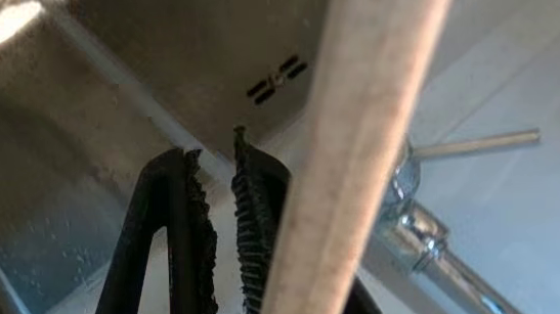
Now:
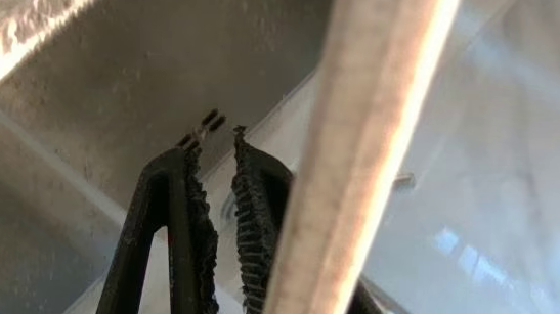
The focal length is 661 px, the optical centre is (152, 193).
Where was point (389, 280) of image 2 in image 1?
[481, 270]
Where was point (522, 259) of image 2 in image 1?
out of view
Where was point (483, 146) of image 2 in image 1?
out of view
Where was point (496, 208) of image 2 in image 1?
out of view
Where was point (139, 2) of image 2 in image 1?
out of view
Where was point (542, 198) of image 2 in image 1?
out of view
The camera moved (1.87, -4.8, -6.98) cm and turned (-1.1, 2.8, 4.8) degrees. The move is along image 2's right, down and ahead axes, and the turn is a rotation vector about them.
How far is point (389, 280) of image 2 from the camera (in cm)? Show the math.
In image 1: (481, 270)
Lens distortion: small
With the camera's turn undone = (481, 270) rotated by (1.1, -2.8, -4.8) degrees = (446, 230)
Shift in x = 446 − 389 = 57 px
Pixels from centre = 446 − 152 = 294 px
Depth = (focal length × move right − pixels from centre × move ahead) / shift = (661 × 1.87 − 294 × (-6.98)) / 57 = (1236.07 − (-2052.12)) / 57 = 3288.19 / 57 = 57.7 cm
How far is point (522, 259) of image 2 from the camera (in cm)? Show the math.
In image 1: out of view, so can't triangulate
Depth by eye ≈ 57.2 cm
